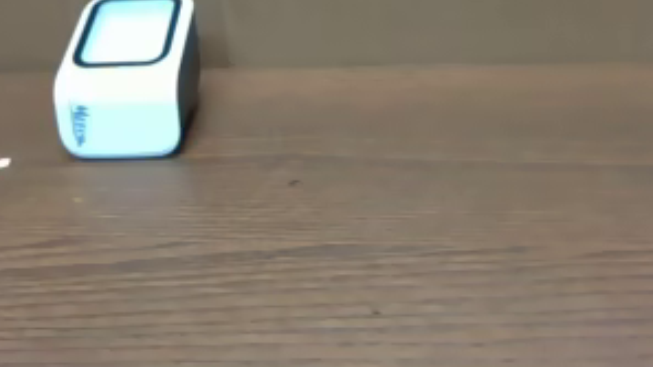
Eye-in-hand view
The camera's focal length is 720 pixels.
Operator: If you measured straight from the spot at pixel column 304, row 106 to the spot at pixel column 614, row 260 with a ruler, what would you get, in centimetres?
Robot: About 26.7 cm.
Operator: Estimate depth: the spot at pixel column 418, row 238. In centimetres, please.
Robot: Depth: 41.7 cm.
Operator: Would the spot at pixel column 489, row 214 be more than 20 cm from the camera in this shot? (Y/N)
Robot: Y.
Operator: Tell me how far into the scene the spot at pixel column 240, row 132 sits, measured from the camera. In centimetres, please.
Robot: 53.8 cm, roughly.
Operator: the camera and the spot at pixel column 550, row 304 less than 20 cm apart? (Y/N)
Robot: N.
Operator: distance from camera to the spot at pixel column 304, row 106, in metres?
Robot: Around 0.567 m.
